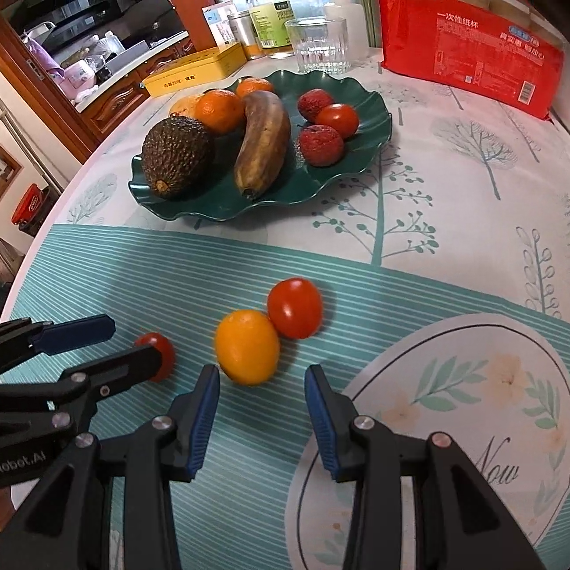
1. Is the width of the red cherry tomato at x=295, y=307 small enough for fingers that open to 10mm?
nope
2. How does the red cherry tomato at x=295, y=307 compare with the dark green wavy plate at x=215, y=198 in distance from the camera? Answer closer or farther.
closer
3. To drag the dark green wavy plate at x=215, y=198 across to the red cherry tomato at x=295, y=307, does it go up or down in the image?
down
